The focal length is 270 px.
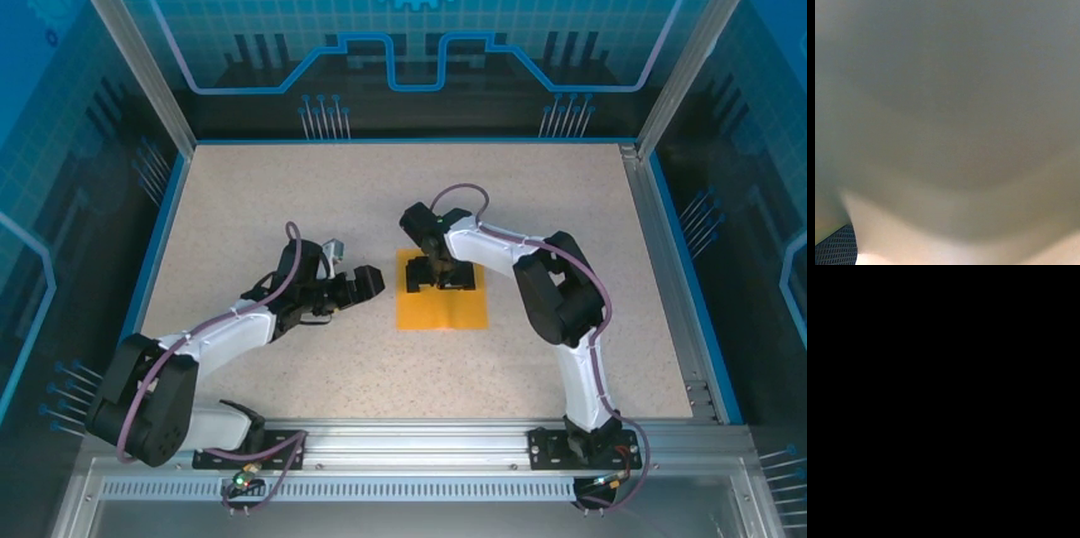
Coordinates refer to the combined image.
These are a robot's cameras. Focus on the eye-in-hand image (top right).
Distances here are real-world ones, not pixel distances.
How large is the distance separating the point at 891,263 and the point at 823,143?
0.160 feet

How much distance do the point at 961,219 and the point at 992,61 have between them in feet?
0.169

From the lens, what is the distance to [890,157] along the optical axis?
0.084 metres

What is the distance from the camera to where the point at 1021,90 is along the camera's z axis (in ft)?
0.242

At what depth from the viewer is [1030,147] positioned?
79 millimetres

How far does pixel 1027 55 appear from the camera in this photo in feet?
0.232

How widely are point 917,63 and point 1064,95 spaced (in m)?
0.041

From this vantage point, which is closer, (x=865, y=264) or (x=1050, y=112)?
(x=1050, y=112)

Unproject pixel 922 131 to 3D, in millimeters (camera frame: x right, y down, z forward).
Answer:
(-7, 0, 80)

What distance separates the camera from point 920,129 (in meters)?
0.080

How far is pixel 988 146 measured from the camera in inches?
3.15

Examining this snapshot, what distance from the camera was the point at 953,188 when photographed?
8.5 cm

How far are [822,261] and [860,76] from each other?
5.3cm

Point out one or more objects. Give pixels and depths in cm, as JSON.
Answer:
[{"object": "paper", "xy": [968, 142], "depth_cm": 8.0}]

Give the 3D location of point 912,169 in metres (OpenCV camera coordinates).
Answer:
(-0.011, 0.012, 0.084)

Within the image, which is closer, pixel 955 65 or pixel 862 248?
pixel 955 65

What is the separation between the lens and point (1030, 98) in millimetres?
74
